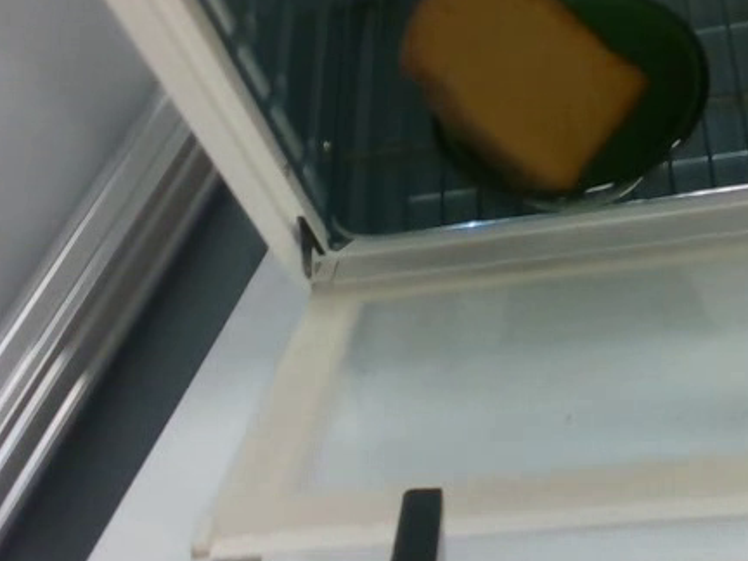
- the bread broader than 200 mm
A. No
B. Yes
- A
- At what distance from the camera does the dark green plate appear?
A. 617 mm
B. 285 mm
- A
